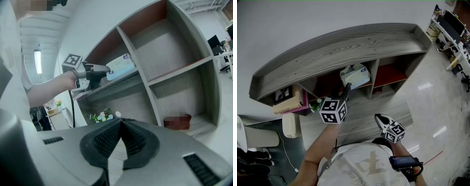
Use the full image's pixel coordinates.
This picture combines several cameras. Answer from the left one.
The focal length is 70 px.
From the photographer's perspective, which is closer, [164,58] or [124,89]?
[164,58]

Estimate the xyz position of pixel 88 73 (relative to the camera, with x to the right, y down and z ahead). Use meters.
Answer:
(-0.115, -0.077, 0.255)

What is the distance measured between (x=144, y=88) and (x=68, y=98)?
148.4 centimetres

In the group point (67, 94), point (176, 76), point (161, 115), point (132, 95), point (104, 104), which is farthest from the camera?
point (67, 94)

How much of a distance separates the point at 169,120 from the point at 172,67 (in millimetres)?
275

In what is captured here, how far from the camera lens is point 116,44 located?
0.33m

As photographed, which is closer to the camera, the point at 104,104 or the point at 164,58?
the point at 164,58

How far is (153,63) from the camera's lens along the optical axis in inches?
11.31

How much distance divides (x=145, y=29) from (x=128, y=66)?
263 millimetres

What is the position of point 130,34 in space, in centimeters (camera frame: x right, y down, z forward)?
(7.1, -32.1, 27.1)

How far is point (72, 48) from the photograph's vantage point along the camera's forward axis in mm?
748

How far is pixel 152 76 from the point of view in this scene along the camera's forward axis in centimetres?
30.7

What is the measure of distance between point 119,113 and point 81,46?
2.654 feet

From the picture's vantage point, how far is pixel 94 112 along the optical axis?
693 millimetres

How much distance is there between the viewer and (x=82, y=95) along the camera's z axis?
1.416 ft

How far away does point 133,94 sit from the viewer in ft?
1.29

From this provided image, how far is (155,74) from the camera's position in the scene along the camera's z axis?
29.4cm
